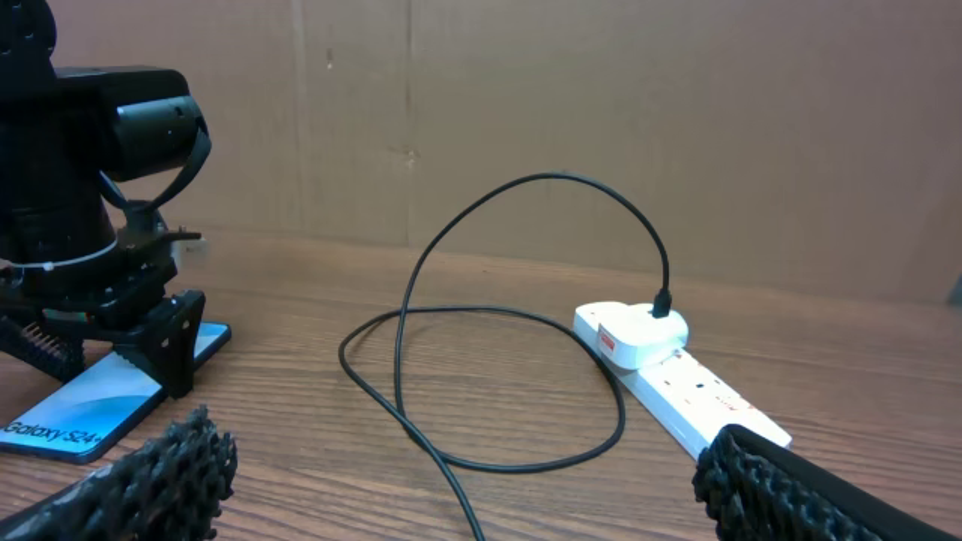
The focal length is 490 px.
Operator: Is the white adapter seen at (x=639, y=340) left or right of the gripper, and by how much (centimeters)?
Robot: 12.6 centimetres right.
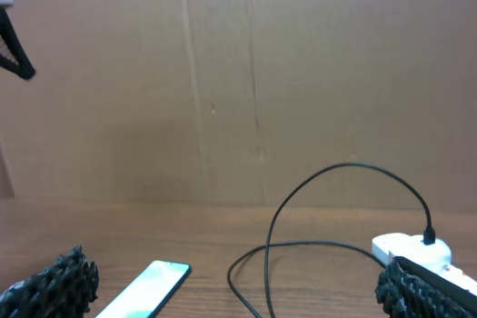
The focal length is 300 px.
Operator: Is the phone seen at (x=131, y=312) left or right of the gripper, and by how much (centimeters)?
Robot: 15.2 centimetres left.
